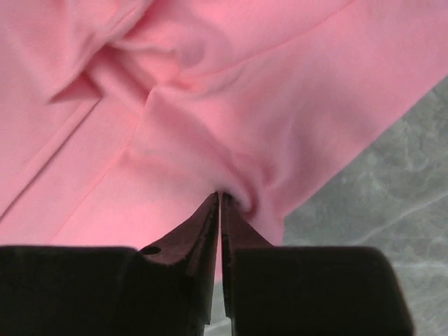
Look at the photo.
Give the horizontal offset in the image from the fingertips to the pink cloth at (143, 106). left: 0.034m
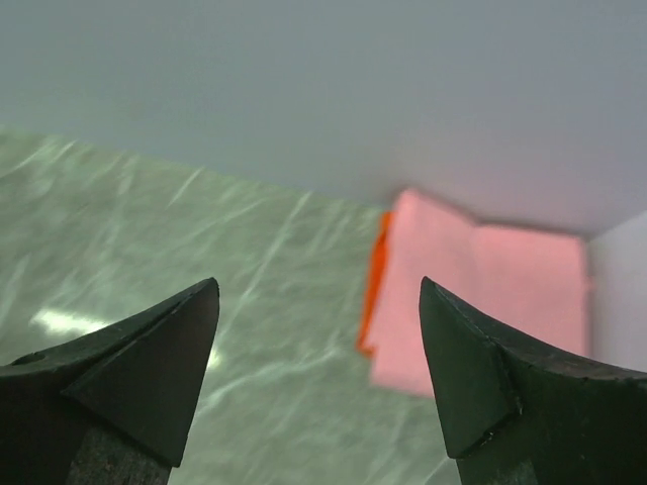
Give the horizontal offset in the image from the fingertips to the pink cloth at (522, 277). right: 0.231m
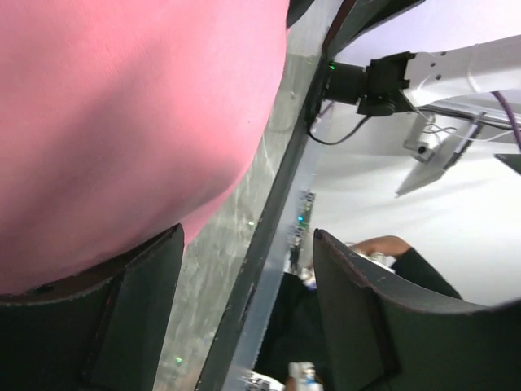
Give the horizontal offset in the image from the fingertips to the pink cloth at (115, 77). left: 0.036m
